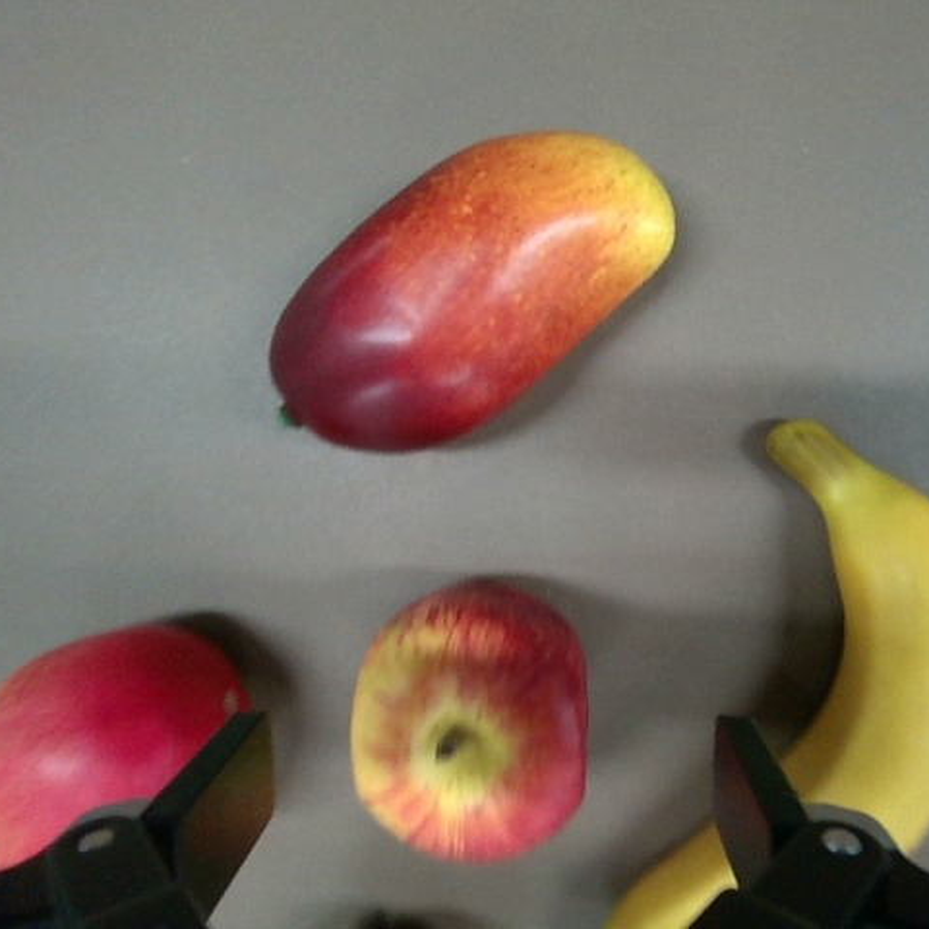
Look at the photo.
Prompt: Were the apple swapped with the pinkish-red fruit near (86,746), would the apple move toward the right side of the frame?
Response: no

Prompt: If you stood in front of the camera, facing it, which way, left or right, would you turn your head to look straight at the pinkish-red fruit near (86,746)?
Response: right

